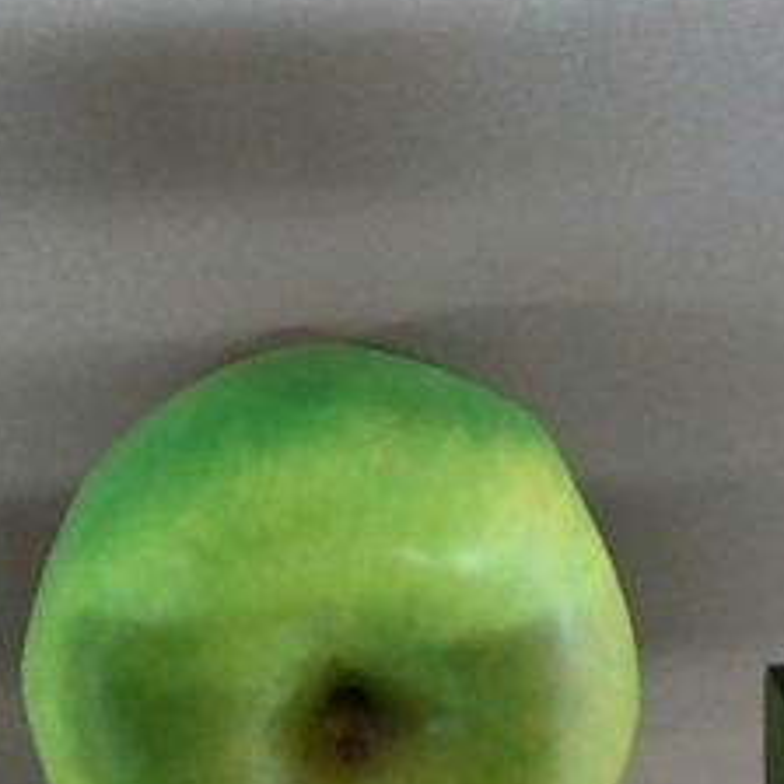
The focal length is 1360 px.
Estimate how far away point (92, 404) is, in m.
0.219
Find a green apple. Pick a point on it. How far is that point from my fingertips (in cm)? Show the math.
Where the fingertips would meet: pixel (367, 694), depth ≈ 16.4 cm
Green apple: pixel (327, 666), depth ≈ 16.4 cm
Ahead = object depth − fingertip depth = 16.4 − 16.4 = 0.0 cm
Right of the fingertips ≈ -0.5 cm
Down from the fingertips ≈ -0.3 cm
Total distance = √(ahead² + right² + down²) = √(0.0² + (-0.5)² + (-0.3)²) = 0.6 cm
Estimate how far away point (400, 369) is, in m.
0.190
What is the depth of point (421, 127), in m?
0.218
